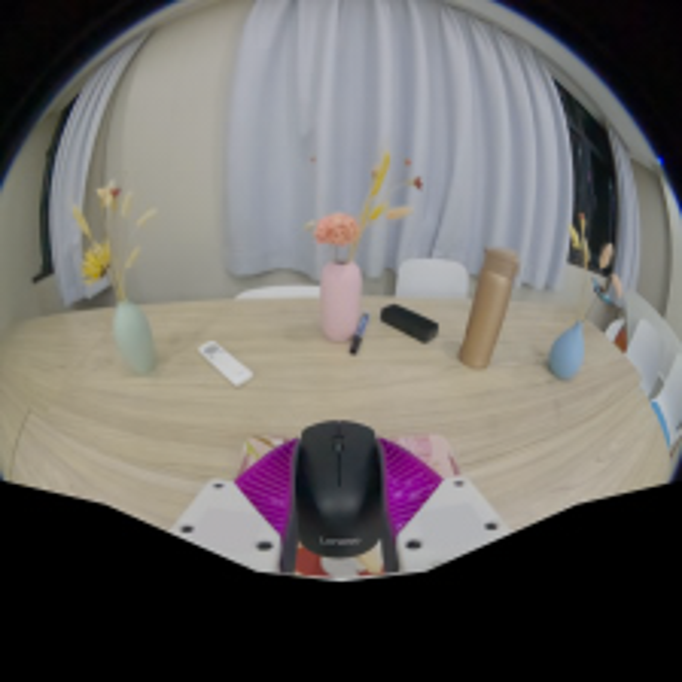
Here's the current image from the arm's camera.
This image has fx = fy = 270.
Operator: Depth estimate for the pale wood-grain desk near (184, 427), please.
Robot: 30.1 cm
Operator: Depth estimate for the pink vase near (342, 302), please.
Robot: 45.0 cm
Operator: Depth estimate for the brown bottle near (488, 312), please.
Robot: 38.6 cm
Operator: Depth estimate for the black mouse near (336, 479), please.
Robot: 11.0 cm
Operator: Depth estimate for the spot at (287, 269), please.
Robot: 105.6 cm
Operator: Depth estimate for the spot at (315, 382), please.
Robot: 40.2 cm
